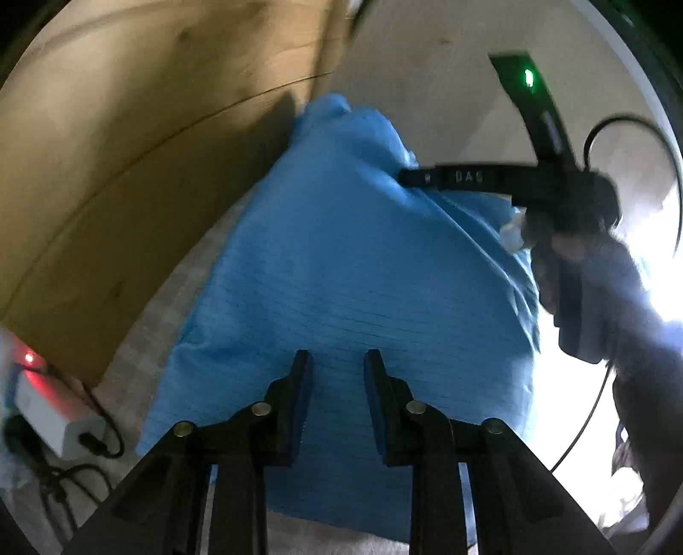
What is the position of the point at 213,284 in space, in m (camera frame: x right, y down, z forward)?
(-0.062, -0.002, 0.123)

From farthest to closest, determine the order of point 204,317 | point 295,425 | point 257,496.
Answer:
point 204,317 → point 295,425 → point 257,496

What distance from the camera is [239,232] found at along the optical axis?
0.139 m

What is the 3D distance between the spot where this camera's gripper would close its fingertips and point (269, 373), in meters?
0.036

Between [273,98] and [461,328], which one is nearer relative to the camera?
[461,328]

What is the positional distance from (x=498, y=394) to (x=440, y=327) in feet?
0.174

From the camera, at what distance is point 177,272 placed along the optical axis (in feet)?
0.617

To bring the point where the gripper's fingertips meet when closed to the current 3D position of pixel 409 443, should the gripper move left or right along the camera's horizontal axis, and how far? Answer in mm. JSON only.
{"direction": "right", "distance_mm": 21}

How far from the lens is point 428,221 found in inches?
6.46

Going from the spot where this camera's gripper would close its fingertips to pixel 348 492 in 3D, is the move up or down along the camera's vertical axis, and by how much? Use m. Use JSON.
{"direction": "down", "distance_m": 0.054}

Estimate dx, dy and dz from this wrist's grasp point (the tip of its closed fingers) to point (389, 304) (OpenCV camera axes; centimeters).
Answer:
(2.8, -2.6, 0.4)

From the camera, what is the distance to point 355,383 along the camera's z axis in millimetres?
114

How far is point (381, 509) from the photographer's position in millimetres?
85

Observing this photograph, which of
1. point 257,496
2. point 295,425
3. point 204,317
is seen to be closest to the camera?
point 257,496

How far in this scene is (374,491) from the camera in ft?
0.293

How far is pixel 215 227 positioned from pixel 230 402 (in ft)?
0.566

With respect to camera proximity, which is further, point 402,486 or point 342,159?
point 342,159

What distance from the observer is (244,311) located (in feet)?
0.397

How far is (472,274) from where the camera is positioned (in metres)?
0.152

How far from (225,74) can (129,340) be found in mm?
217

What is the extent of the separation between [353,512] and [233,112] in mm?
285

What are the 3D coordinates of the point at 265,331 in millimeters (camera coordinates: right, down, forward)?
(-34, 21, 120)

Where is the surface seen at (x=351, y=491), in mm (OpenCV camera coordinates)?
(6, 88, 89)

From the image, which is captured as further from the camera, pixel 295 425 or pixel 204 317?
pixel 204 317

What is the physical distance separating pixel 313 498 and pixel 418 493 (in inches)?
2.48

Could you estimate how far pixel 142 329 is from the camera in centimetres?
15.7

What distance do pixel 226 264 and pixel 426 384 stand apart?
11.7 centimetres
